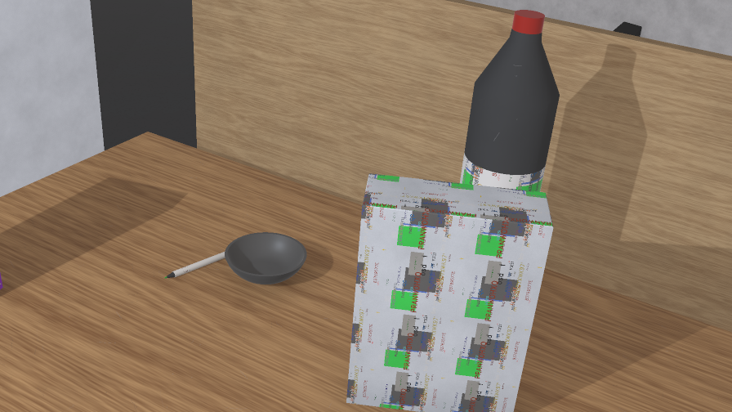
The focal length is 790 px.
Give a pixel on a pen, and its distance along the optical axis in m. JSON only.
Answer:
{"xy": [196, 265], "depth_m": 0.898}

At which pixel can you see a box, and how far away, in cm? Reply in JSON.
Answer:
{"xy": [445, 294], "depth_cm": 66.2}

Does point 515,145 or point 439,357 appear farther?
point 515,145

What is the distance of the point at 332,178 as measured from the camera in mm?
1231

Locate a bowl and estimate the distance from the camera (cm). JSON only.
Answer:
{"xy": [265, 257], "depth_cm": 92.4}

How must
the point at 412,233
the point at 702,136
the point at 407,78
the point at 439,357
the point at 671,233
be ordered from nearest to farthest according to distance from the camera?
the point at 412,233
the point at 439,357
the point at 702,136
the point at 671,233
the point at 407,78

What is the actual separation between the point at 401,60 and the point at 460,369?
1.710ft

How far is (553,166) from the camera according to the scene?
103.6 centimetres

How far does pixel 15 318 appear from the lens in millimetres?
802

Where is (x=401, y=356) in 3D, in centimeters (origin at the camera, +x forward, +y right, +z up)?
(69.7, 3.1, -13.3)

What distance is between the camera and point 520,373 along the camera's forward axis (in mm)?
693

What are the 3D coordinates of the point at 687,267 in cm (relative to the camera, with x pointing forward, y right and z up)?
(99.8, 40.5, -7.8)

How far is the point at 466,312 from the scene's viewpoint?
26.30 inches

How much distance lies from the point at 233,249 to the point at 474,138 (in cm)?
30.0

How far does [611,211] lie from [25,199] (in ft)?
2.462

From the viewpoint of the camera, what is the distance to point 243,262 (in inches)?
35.76

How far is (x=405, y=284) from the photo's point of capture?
66.0 centimetres

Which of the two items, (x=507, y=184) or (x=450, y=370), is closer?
(x=450, y=370)

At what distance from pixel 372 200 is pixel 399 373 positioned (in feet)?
0.560

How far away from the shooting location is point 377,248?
647mm
